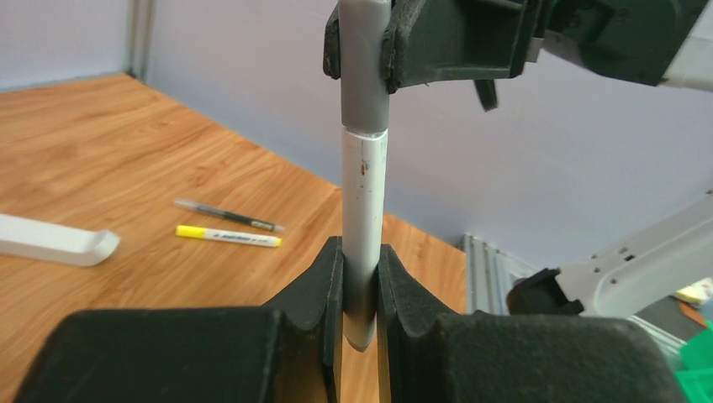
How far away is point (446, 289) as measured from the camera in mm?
545

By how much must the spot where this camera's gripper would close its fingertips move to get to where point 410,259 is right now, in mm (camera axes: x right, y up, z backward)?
(75, -67, -419)

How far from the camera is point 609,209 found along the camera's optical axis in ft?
2.066

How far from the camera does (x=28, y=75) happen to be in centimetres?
53.2

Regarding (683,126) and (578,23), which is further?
(683,126)

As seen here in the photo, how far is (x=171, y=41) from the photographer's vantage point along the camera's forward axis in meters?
0.677

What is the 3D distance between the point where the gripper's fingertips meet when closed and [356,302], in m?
0.033

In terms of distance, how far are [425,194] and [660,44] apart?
51.2 cm

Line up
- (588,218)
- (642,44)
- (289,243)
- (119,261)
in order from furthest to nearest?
(588,218)
(289,243)
(119,261)
(642,44)

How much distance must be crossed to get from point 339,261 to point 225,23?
0.667 metres

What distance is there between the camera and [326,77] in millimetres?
641

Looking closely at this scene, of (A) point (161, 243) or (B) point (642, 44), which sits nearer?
(B) point (642, 44)

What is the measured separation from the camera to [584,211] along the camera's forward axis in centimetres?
64.1

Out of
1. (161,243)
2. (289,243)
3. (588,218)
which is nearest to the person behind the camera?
(161,243)

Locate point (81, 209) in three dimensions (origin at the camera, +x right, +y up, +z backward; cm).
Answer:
(-30.5, -0.5, -38.9)

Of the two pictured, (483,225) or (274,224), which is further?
(483,225)

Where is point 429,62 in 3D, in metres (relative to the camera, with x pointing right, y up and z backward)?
(0.018, 0.038, -0.096)

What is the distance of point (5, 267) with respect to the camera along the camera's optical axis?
311mm

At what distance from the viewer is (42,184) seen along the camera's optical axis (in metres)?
0.395

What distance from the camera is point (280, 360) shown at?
3.8 centimetres

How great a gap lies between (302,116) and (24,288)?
1.577 ft

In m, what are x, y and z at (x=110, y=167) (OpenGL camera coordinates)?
(-0.322, 0.048, -0.458)

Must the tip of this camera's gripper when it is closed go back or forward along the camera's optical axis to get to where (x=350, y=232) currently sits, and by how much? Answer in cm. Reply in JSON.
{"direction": "back", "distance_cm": 4.2}

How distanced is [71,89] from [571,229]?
2.852ft

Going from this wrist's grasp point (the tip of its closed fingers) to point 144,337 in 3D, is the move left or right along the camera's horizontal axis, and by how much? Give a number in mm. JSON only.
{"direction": "left", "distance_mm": 19}

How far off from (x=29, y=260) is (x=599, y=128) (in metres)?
0.743

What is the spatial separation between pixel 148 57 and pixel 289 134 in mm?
314
